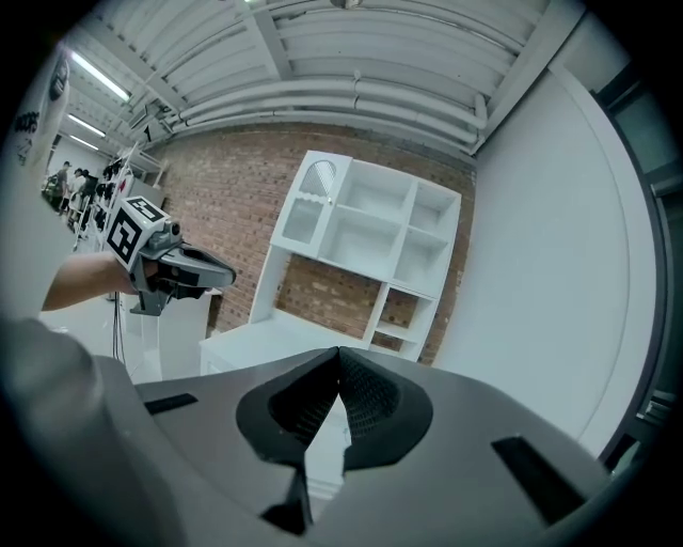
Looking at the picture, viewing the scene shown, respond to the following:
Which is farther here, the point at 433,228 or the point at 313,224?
the point at 433,228

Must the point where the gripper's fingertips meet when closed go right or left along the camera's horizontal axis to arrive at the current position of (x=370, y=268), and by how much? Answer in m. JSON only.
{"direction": "right", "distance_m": 0.207}

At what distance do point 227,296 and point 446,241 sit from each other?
1725 millimetres

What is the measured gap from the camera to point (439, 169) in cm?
111.6

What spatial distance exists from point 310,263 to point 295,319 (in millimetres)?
429

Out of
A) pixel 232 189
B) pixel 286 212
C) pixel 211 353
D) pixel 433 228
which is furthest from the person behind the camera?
pixel 232 189

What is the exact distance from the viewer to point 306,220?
909 millimetres

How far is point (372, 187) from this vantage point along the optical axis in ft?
3.557

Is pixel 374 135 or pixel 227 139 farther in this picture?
pixel 227 139

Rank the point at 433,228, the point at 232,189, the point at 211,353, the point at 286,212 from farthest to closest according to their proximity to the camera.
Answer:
the point at 232,189
the point at 433,228
the point at 286,212
the point at 211,353

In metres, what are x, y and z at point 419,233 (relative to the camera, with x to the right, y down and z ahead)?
(0.448, -0.222, 0.854)

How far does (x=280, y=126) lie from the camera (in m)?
1.288

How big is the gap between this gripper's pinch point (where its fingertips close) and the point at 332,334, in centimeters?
105.0

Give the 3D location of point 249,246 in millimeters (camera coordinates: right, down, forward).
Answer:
(-786, -224, 1262)

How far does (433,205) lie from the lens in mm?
1006

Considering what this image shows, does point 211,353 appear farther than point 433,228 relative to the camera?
No

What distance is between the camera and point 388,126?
112.7 centimetres

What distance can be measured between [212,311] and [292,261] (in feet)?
3.191

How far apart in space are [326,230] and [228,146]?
177.4 centimetres

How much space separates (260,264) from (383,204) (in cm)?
105.9

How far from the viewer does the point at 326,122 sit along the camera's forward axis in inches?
48.18

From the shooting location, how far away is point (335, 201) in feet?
2.820

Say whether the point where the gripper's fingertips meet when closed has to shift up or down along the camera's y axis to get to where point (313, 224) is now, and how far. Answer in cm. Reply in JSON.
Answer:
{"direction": "up", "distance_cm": 32.8}

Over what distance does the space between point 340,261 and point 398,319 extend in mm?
599

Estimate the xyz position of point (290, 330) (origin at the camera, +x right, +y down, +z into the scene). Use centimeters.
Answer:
(-34.8, 40.1, 105.3)

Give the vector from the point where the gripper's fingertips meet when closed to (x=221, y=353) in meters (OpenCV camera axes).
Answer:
(-0.510, 0.295, 0.454)

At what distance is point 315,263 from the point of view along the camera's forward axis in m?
1.193
